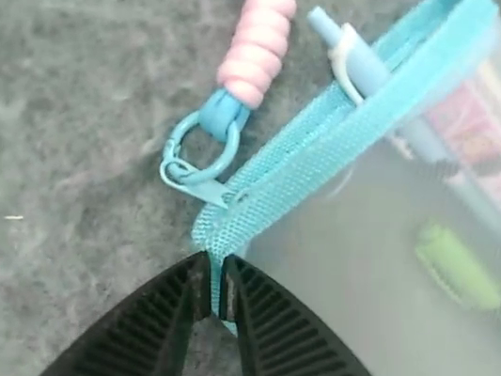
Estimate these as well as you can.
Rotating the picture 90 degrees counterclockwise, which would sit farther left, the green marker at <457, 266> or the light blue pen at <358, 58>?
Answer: the light blue pen
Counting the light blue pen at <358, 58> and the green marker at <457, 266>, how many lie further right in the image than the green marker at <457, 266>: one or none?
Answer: none
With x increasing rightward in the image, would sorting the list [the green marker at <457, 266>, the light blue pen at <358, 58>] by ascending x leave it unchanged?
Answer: no
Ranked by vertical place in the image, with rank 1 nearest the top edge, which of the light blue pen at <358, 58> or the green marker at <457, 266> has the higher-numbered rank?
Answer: the green marker
